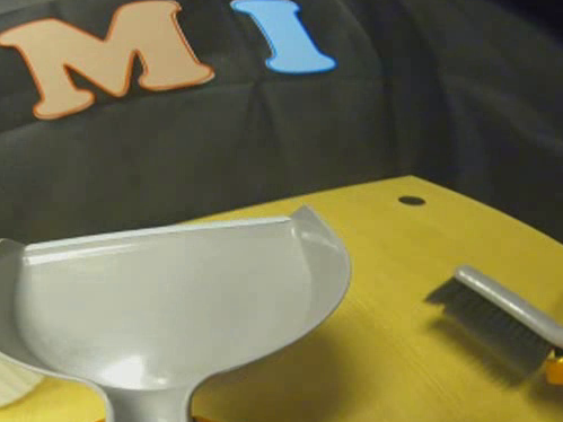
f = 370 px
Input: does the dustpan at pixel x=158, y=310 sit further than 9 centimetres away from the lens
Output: yes
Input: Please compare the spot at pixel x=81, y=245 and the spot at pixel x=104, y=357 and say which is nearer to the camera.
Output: the spot at pixel x=104, y=357
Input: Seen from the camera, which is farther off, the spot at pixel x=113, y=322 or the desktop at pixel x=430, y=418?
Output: the desktop at pixel x=430, y=418
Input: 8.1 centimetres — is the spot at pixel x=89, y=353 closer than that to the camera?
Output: no
